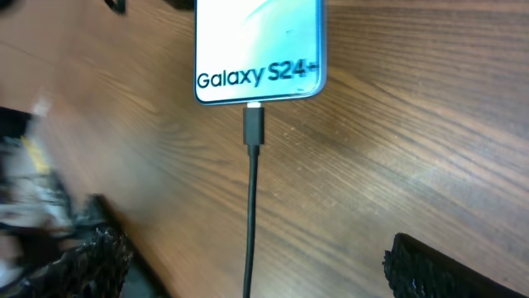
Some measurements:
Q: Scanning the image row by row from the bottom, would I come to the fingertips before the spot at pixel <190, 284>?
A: no
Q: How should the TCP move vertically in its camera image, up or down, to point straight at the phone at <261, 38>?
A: up
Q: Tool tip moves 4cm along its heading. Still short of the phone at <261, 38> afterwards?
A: yes
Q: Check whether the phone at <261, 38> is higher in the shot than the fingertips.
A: yes
